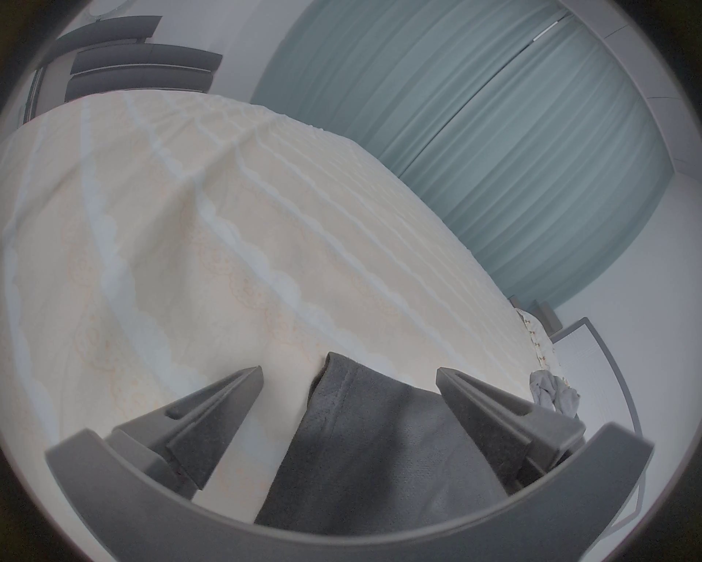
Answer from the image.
In this photo, does the point at (501,289) lie less than 70cm from the point the shot was taken from? Format: JSON
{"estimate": false}
Is distance camera to the point at (495,335) smaller than 20cm? Format: JSON
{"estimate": false}
How far is the point at (495,335) away from the point at (229,227) (centimeters)? Round it. Format: JSON
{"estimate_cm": 50}
